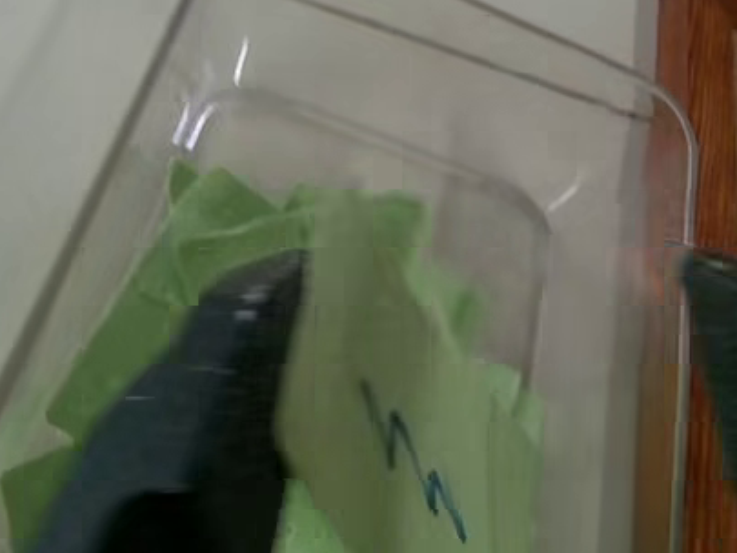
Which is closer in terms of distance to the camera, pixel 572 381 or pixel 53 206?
pixel 53 206

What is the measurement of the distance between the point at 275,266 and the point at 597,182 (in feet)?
0.447

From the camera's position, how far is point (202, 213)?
15.8 centimetres

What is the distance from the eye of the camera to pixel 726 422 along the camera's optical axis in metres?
0.086

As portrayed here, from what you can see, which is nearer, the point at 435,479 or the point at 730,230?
the point at 435,479

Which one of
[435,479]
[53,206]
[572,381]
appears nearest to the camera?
[435,479]

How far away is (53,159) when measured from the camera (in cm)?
16.6

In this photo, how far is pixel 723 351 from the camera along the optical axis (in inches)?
3.41

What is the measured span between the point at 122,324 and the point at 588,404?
0.112m

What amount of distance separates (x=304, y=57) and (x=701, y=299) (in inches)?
5.21

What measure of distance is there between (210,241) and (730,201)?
0.151 metres

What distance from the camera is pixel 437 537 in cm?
13.4

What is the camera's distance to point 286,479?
87 millimetres

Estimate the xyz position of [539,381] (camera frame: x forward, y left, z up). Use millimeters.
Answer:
(183, -44, -27)

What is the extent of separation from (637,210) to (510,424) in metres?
0.085

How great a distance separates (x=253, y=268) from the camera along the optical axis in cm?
9.6

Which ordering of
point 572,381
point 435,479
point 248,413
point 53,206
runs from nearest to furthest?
1. point 248,413
2. point 435,479
3. point 53,206
4. point 572,381

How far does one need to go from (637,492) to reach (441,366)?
0.228 feet

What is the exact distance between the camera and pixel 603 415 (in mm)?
180

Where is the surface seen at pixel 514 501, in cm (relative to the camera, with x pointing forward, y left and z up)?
(14.8, -3.0, -4.6)

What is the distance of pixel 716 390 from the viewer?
89 mm

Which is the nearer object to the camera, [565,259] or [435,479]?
[435,479]

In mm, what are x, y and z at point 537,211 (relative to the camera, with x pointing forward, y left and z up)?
(197, -47, 18)
